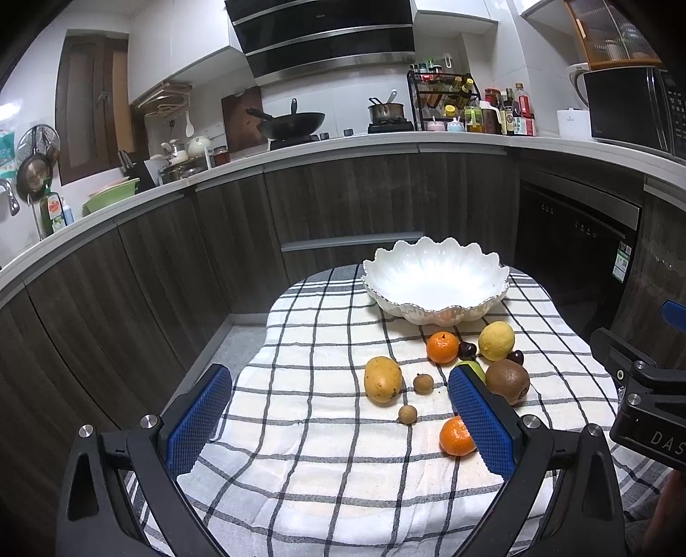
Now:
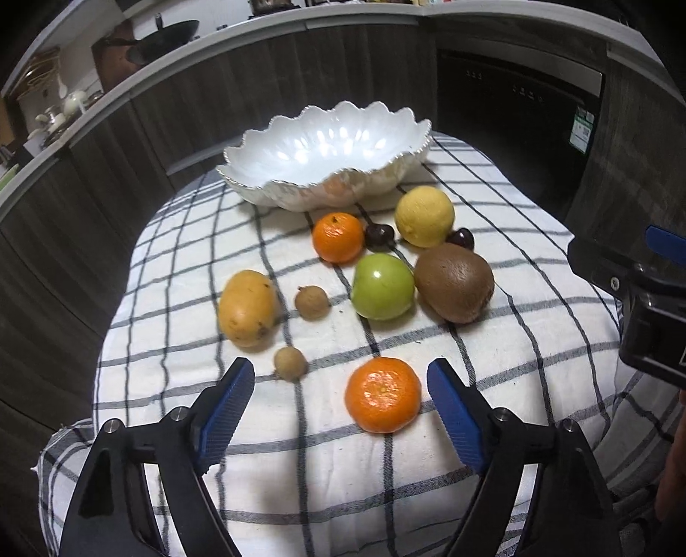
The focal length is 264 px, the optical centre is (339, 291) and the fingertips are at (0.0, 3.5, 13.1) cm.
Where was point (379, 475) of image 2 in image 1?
[449, 481]
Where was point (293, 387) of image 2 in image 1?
[407, 428]
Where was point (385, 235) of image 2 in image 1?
[471, 350]
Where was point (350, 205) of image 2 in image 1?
[450, 326]
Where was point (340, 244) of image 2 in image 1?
[445, 352]
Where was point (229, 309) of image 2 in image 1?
[375, 377]
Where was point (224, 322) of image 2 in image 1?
[372, 384]
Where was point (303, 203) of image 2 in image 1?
[421, 320]
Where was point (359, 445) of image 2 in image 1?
[440, 463]
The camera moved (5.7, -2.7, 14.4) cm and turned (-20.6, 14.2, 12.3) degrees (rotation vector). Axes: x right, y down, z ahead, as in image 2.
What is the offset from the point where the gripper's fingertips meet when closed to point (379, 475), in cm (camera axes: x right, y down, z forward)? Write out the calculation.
In image 1: (449, 481)
Lens distortion: too large to triangulate
Estimated depth ~ 13.1 cm
Right of the camera ~ 2.4 cm
Down from the camera ~ 11.2 cm
Offset = (right, down, depth) - fingertips = (2.4, 11.2, 13.1) - (0.0, 3.5, 13.1) = (2.4, 7.7, 0.0) cm
If I closed now, would that point be between the fingertips? no
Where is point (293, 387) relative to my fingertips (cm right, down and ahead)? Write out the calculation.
In image 1: (407, 428)
Lens distortion: too large to triangulate
Estimated depth ~ 17.4 cm
Right of the camera ~ -3.2 cm
Down from the camera ~ 6.8 cm
Offset = (right, down, depth) - fingertips = (-3.2, 6.8, 17.4) - (0.0, 3.5, 13.1) = (-3.2, 3.3, 4.3) cm
If I closed now, would that point be between the fingertips? no
